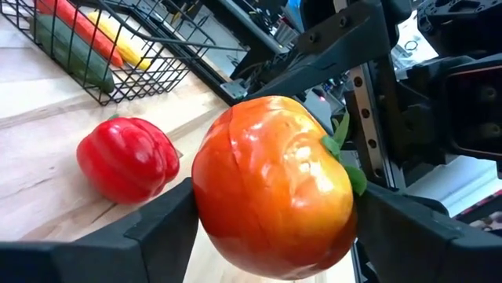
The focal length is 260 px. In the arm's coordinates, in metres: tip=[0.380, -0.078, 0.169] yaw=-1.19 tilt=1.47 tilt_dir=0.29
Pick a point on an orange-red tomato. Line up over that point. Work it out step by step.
Orange-red tomato: at (272, 188)
Where the gripper would land: (276, 188)
Gap right in the picture ≈ -0.016 m
Gap up in the picture ≈ -0.024 m
Picture right, in the arm's axes = (cos(yaw), sin(yaw)) = (cos(-1.19), sin(-1.19)) = (0.372, -0.928)
Picture up, in the arm's axes = (-sin(yaw), cos(yaw)) = (0.928, 0.372)
Move = gap right · picture right + gap up · picture up = -0.016 · (0.372, -0.928) + (-0.024) · (0.928, 0.372) = (-0.028, 0.006) m
New position = tip + move = (0.380, -0.078) + (-0.028, 0.006) = (0.352, -0.072) m
Distance to move = √((-0.028)² + 0.006²) = 0.029 m
Lined up before moving (within 0.02 m)? 0.029 ≥ 0.02, so no
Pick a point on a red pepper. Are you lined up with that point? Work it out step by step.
Red pepper: at (128, 160)
Where the gripper would land: (276, 188)
Gap right in the picture ≈ -0.058 m
Gap up in the picture ≈ 0.104 m
Picture right, in the arm's axes = (cos(yaw), sin(yaw)) = (cos(-1.19), sin(-1.19)) = (0.372, -0.928)
Picture up, in the arm's axes = (-sin(yaw), cos(yaw)) = (0.928, 0.372)
Move = gap right · picture right + gap up · picture up = -0.058 · (0.372, -0.928) + 0.104 · (0.928, 0.372) = (0.075, 0.093) m
New position = tip + move = (0.380, -0.078) + (0.075, 0.093) = (0.455, 0.015) m
Distance to move = √(0.075² + 0.093²) = 0.119 m
Lined up (within 0.02 m)? 0.119 ≥ 0.02, so no
